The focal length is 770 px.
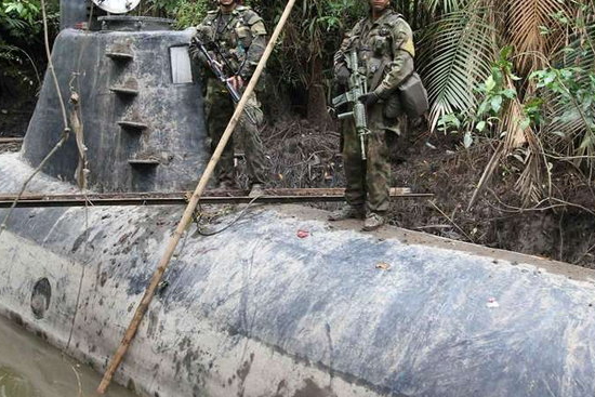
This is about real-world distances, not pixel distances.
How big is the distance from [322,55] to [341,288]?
6.58 m

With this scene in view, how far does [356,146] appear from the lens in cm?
604

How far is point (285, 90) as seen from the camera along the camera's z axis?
38.3 ft

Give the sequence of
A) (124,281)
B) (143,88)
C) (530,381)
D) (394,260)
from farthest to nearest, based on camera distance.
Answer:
(143,88), (124,281), (394,260), (530,381)

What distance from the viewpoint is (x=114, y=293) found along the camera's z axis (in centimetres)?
656

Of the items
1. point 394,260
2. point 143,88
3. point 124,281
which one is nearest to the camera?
point 394,260

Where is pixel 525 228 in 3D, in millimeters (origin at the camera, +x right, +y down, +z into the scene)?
(2310, 307, 7661)

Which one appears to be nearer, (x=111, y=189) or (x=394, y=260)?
(x=394, y=260)

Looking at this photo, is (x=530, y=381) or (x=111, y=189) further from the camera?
(x=111, y=189)

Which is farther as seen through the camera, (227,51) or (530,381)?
(227,51)

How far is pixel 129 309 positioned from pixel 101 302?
0.42 meters

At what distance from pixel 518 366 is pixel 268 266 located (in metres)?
2.26

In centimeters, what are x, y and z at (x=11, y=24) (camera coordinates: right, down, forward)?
(-518, -316, 1424)

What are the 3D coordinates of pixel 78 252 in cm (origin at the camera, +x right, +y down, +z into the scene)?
(-202, 50, 720)

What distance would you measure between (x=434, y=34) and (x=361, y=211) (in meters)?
3.89

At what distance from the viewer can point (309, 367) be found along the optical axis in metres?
4.83

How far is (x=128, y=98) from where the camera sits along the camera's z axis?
25.4 ft

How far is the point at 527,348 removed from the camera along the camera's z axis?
13.2 feet

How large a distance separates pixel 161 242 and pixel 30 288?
1849 mm

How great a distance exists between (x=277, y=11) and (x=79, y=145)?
425 cm

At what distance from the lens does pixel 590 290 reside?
4293 millimetres

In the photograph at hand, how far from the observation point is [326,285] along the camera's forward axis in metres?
5.25

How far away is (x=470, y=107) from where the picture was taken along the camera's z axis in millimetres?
8121
